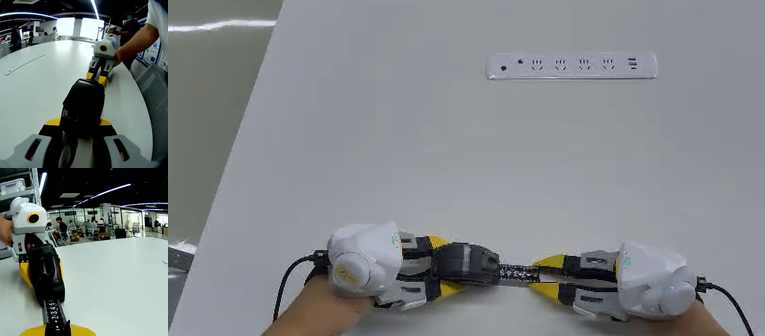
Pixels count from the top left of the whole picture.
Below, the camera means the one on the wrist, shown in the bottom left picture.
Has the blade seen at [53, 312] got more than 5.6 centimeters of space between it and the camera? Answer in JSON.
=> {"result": true}
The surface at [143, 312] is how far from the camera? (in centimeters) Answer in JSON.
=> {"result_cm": 12.8}
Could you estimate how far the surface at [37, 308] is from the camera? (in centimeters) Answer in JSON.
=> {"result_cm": 14.6}
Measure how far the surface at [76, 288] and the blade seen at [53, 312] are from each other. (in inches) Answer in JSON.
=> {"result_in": 3.2}
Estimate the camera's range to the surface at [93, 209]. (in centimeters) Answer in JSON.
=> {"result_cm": 585.0}
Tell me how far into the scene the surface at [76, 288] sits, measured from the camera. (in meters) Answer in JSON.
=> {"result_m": 0.202}
